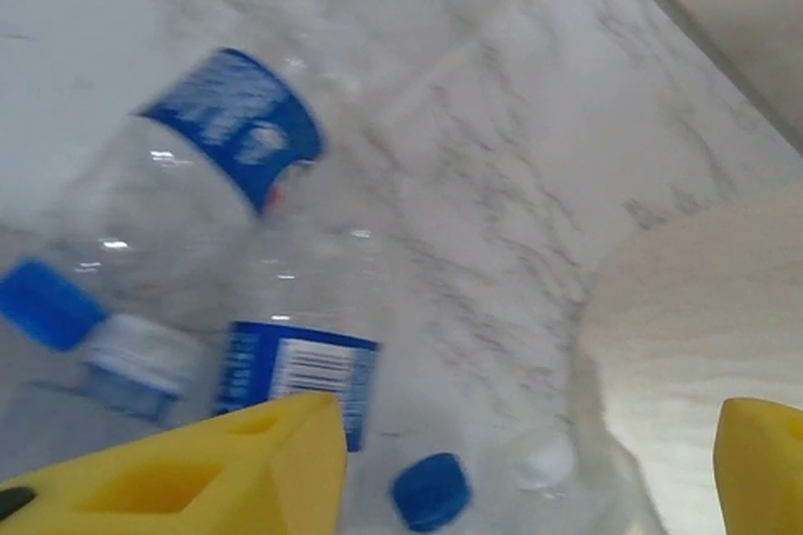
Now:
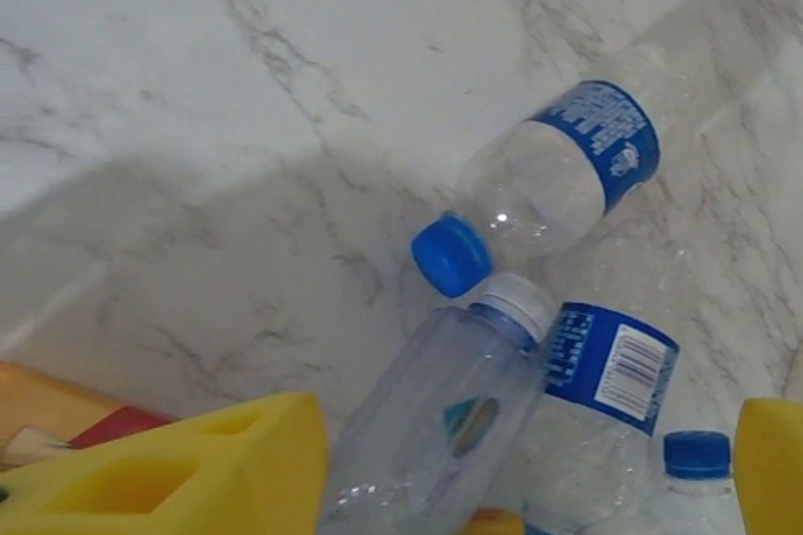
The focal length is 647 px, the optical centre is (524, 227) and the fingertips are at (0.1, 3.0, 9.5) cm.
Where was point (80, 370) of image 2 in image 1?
out of view
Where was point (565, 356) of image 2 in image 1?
[230, 389]
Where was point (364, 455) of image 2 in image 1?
out of view
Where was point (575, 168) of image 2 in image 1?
[187, 166]
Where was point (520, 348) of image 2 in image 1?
[135, 406]
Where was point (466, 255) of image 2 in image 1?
[54, 308]
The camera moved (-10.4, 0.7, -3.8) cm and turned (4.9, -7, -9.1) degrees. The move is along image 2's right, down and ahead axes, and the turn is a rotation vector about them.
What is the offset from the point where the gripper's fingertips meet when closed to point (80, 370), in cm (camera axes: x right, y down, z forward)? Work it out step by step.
Match in image 1: out of view, so can't triangulate
Depth ≈ 20.8 cm
Right of the camera ≈ -14.5 cm
Down from the camera ≈ 4.7 cm
Offset = (right, down, depth) − fingertips = (-14.5, 4.7, 20.8) − (0.1, 3.0, 9.5) = (-14.6, 1.7, 11.3) cm
If I closed now, would that point be between the fingertips? no
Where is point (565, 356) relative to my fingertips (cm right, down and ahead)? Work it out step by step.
Match in image 1: (230, 389)
Lens distortion: small
With the camera's turn undone = (230, 389) rotated by (-4.9, 7, 9.1) degrees = (290, 398)
Shift in x = 290 − 565 = -275 px
Pixels from centre = 290 − 524 = -234 px
Depth = (focal length × move right − pixels from centre × move ahead) ÷ shift = (647 × (-10.4) − (-234) × (-3.8)) ÷ (-275) = (-6728.8 − 889.2) ÷ (-275) = -7618 ÷ (-275) = 27.7 cm
Right of the camera = (x − centre x) × depth ÷ focal length = (565 − 524) × 27.7 ÷ 647 = 1.8 cm
Down from the camera = (y − centre y) × depth ÷ focal length = (356 − 227) × 27.7 ÷ 647 = 5.5 cm
Offset = (right, down, depth) − fingertips = (1.8, 5.5, 27.7) − (0.1, 3.0, 9.5) = (1.7, 2.5, 18.2) cm
If I closed now, would that point be between the fingertips? no
